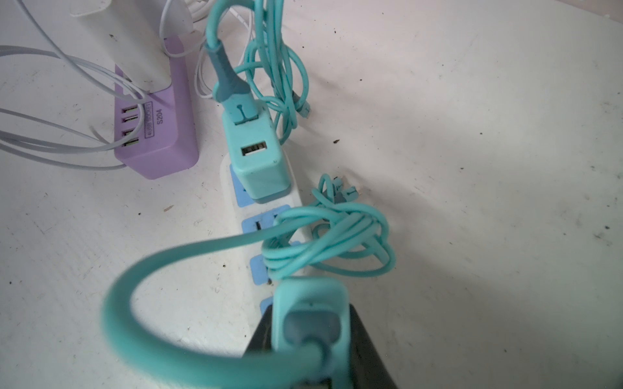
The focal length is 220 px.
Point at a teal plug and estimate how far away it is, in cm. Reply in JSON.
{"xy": [256, 154], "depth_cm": 10.2}
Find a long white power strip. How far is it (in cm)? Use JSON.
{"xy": [251, 215], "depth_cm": 13.3}
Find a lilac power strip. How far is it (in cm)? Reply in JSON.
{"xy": [163, 151], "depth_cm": 16.0}
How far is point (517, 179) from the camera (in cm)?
16.8
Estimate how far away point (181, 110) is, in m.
0.177
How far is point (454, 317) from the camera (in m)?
0.141
